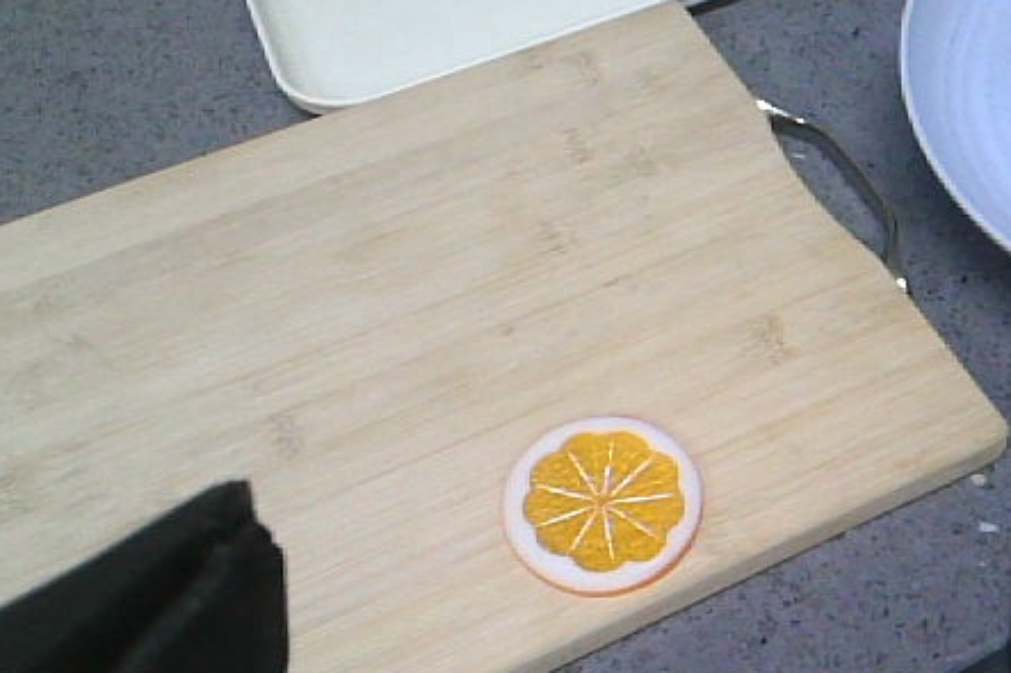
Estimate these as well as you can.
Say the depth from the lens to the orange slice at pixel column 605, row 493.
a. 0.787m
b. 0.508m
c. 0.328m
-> c
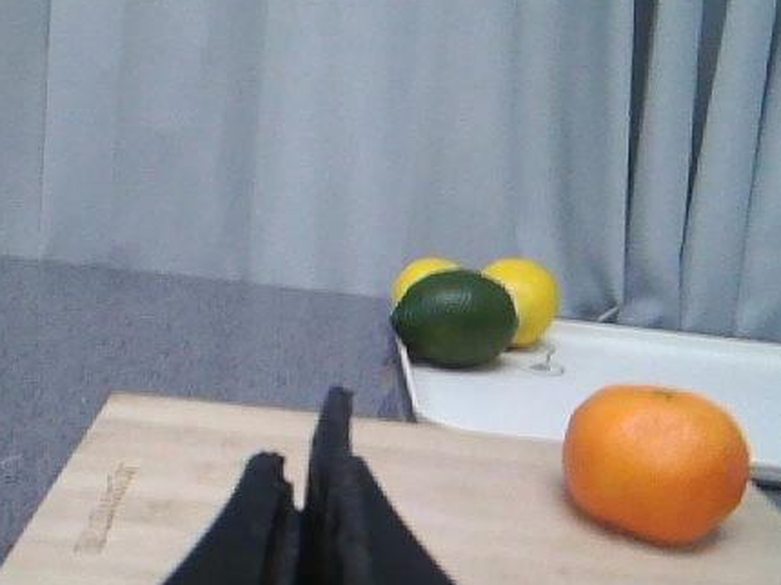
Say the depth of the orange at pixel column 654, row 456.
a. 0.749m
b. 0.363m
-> b
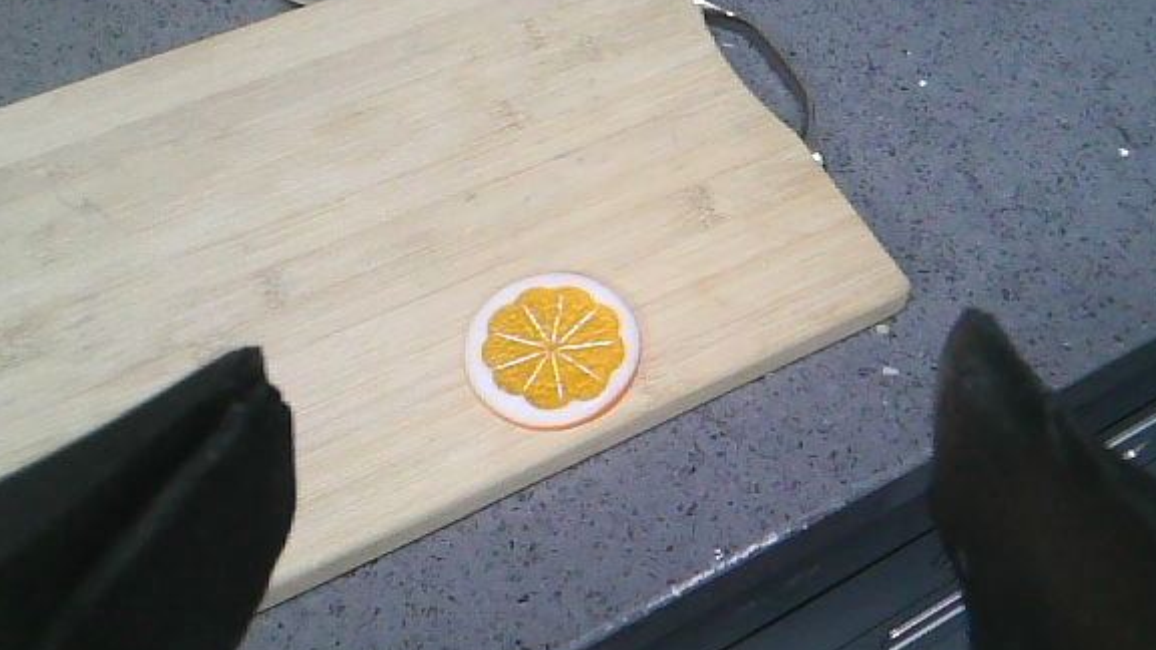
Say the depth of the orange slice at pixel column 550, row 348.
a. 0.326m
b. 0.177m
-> a
